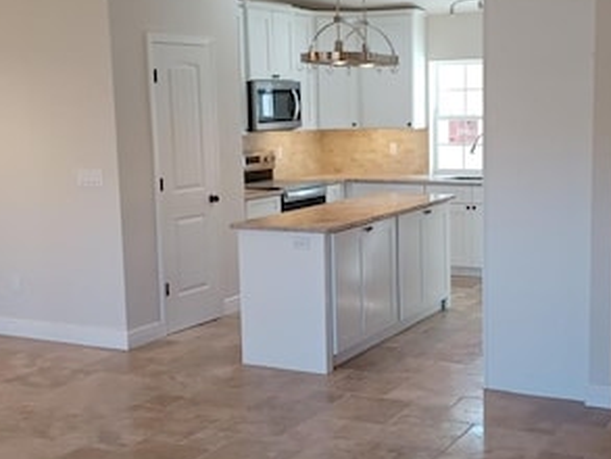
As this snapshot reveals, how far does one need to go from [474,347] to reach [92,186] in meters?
2.71

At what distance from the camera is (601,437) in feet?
13.6

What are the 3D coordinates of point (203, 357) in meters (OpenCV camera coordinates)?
(-0.64, 0.81, 5.78)

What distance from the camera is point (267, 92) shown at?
7755mm

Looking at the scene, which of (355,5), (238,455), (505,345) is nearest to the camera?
(238,455)

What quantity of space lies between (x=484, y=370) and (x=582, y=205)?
3.57ft

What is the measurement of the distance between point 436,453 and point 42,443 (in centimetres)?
187

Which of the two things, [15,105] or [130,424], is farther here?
[15,105]

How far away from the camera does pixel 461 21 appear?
8432mm

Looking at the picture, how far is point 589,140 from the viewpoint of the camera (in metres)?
4.44

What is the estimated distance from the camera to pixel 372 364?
18.1 feet

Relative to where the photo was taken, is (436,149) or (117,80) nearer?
(117,80)

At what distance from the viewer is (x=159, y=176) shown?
6226mm

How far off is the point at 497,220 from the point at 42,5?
3.31 m

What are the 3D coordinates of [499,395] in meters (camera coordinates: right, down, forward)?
(1.05, 0.90, 4.82)

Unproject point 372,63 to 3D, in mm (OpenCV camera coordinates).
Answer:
(477, -1173, 6365)

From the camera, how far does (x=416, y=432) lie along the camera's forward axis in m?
4.30

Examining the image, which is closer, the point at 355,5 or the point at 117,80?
the point at 117,80

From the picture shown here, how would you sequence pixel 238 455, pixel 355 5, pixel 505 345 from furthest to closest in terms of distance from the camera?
pixel 355 5, pixel 505 345, pixel 238 455

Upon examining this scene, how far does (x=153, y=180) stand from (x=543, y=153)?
276cm

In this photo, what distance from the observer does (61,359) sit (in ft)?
19.3

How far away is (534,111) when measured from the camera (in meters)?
4.56

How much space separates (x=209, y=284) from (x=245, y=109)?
5.59ft
